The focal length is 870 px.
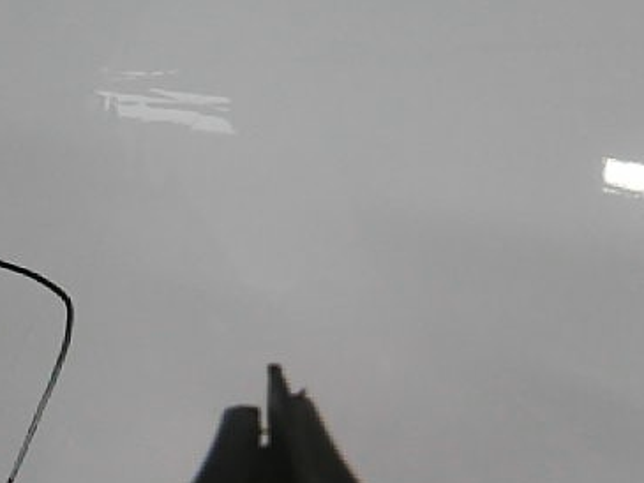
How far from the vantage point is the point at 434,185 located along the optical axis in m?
0.35

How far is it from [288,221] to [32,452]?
182mm

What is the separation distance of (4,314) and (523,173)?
26.7 centimetres

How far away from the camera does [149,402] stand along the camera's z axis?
0.40m

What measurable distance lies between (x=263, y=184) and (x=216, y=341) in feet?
0.24

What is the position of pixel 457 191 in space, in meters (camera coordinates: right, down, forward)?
(0.054, -0.020, 0.350)

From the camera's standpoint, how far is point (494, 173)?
345 mm

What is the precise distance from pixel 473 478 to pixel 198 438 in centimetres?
12.4

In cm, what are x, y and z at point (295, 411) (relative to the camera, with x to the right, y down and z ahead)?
(-0.3, 2.1, 10.9)

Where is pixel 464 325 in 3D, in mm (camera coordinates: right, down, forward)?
(56, 33, 349)

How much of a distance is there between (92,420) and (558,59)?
26.6 centimetres

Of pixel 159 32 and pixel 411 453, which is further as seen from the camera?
pixel 159 32

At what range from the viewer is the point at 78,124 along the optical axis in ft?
1.37

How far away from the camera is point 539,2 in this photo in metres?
0.34

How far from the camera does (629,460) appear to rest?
32.9cm

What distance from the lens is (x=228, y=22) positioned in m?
0.39

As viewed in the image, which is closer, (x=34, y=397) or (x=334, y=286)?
(x=334, y=286)

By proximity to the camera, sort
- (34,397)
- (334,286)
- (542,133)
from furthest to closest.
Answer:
(34,397), (334,286), (542,133)

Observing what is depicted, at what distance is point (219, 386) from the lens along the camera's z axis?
1.276 ft

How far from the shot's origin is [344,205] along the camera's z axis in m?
0.37

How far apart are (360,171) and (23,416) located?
215 millimetres

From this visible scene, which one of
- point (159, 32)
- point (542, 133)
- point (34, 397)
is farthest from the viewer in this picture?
point (34, 397)

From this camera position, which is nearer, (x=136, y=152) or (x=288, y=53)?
(x=288, y=53)
